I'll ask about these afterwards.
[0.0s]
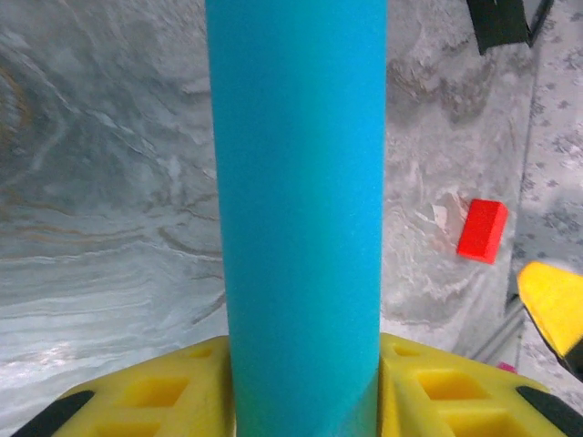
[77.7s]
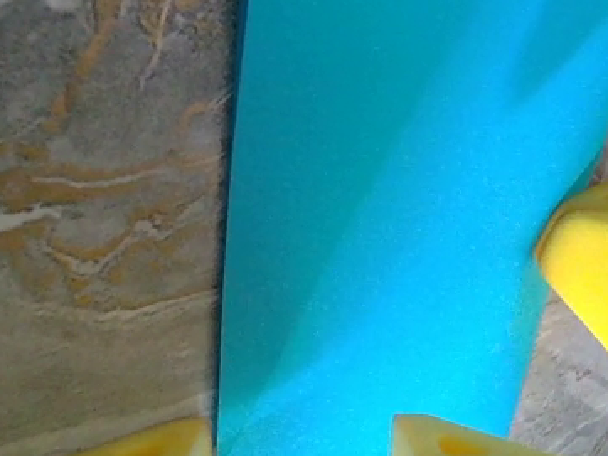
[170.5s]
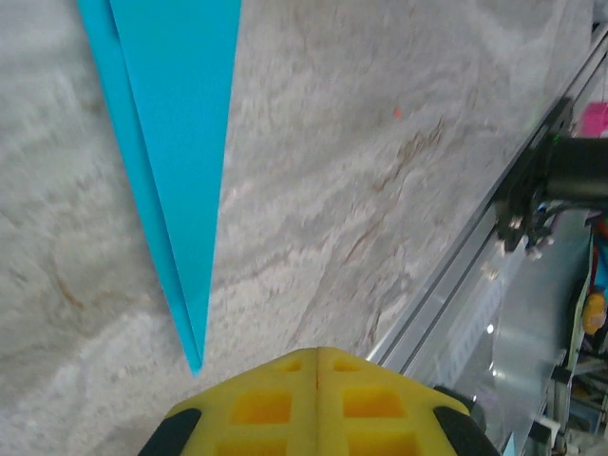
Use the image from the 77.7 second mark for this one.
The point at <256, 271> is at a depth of 9 cm.
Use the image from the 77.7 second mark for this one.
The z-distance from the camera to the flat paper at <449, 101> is 10 cm.
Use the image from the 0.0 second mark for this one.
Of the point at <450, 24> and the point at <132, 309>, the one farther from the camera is the point at <450, 24>.
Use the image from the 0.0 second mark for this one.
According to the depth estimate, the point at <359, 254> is 6 cm from the camera.
